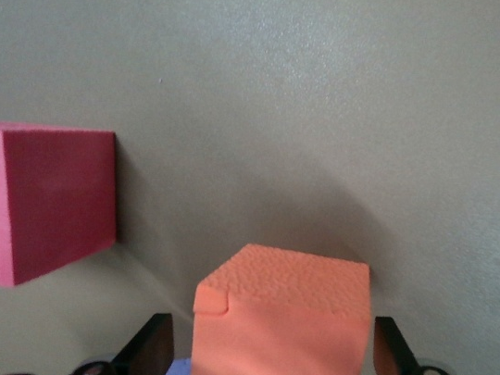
Given the orange block @ (x=280, y=344) and the crimson block @ (x=54, y=201), the closer one to the gripper is the orange block.
